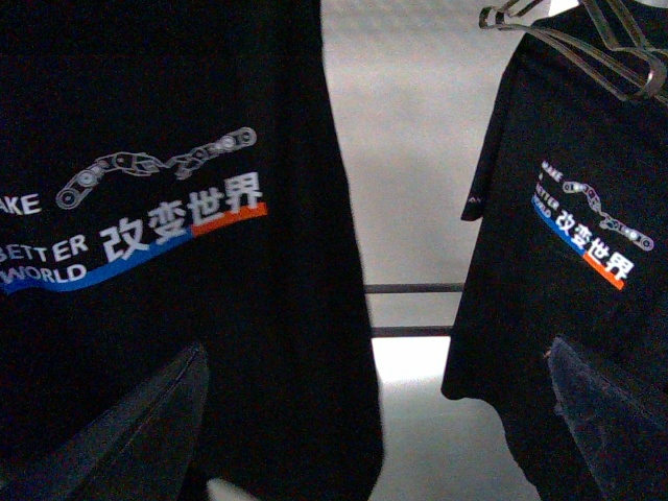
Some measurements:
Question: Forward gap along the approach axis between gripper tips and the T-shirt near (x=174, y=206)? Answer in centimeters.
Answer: 22.3 cm

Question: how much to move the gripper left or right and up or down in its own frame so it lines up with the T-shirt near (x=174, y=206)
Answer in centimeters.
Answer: Left by 13.3 cm, down by 5.9 cm

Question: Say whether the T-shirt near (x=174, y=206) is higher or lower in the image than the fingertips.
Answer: Higher

